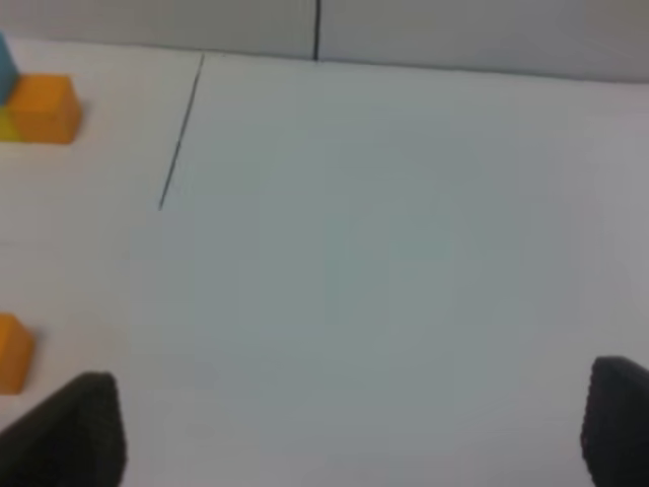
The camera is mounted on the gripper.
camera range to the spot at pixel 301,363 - 42.4 centimeters
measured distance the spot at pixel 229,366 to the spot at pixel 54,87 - 29.3 centimeters
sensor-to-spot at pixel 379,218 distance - 50.3 centimeters
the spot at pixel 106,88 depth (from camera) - 57.7 centimeters
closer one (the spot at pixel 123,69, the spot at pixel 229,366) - the spot at pixel 229,366
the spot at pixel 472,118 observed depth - 58.2 centimeters
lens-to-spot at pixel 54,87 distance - 52.9 centimeters
